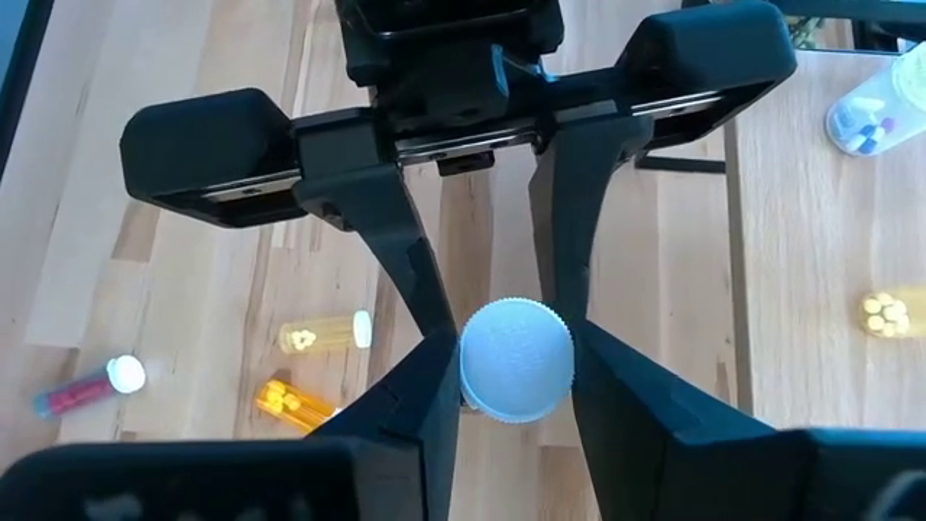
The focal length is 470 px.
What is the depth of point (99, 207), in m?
0.37
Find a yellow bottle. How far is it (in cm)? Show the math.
Position in the image: (891, 310)
Edge pixels: (892, 288), (892, 337)
Apparent size = 337 - 288 = 49 px
True size ≈ 2.4 cm
Distance from the camera = focal length × true size / apparent size = 470 × 2.4 / 49 = 23.0 cm
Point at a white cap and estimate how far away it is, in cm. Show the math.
Position in the image: (515, 339)
Edge pixels: (517, 298), (517, 421)
Apparent size = 421 - 298 = 123 px
True size ≈ 2.6 cm
Distance from the camera = focal length × true size / apparent size = 470 × 2.6 / 123 = 9.9 cm
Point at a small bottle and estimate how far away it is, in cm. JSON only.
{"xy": [117, 378], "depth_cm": 32.4}
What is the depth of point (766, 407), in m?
0.21
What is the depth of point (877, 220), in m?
0.23
